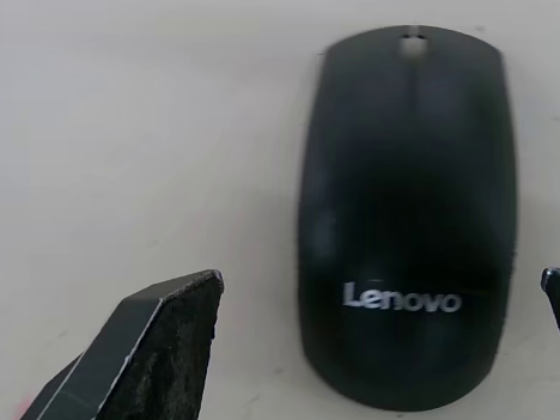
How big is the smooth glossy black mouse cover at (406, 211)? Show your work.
Physical size ≈ 10.6 cm
Edge pixels: (400, 410), (413, 29)
Size in the image = √((413 − 400)² + (410 − 29)²) = 381 px
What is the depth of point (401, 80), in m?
0.12
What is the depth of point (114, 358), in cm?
6.1
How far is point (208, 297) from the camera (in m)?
0.10
